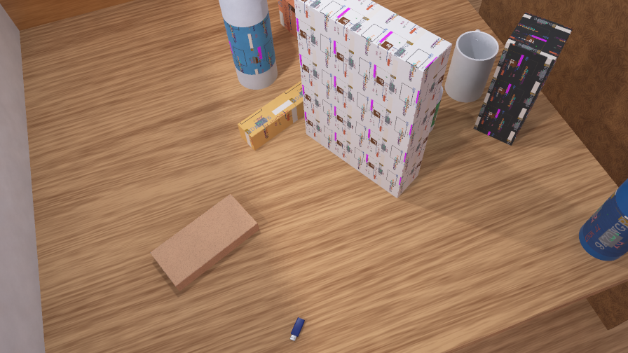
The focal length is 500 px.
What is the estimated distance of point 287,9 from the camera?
960 mm

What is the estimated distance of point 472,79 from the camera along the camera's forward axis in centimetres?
84.8

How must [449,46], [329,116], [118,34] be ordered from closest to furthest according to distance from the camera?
1. [449,46]
2. [329,116]
3. [118,34]

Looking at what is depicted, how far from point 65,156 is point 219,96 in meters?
0.286

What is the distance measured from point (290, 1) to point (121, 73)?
13.88 inches

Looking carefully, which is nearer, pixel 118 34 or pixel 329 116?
pixel 329 116

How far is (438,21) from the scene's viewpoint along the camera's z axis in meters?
1.009

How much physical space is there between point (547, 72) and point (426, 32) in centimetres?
22.2

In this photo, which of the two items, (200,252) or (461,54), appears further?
(461,54)

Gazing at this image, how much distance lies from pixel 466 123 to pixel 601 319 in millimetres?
939

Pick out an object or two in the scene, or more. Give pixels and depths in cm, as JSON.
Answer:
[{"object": "mug", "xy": [469, 70], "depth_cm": 83.2}, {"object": "box", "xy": [521, 76], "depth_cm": 72.7}, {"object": "plug", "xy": [296, 328], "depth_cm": 69.6}]

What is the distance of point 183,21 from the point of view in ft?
3.409

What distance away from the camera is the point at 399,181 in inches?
29.90

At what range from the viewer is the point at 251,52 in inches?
33.65

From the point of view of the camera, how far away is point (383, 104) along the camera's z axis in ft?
2.137

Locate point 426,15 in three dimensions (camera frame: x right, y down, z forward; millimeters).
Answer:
(228, -326, 1019)

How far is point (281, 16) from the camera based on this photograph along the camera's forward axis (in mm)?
1001

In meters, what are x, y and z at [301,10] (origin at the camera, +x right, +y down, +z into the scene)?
(-0.016, -0.211, 0.636)
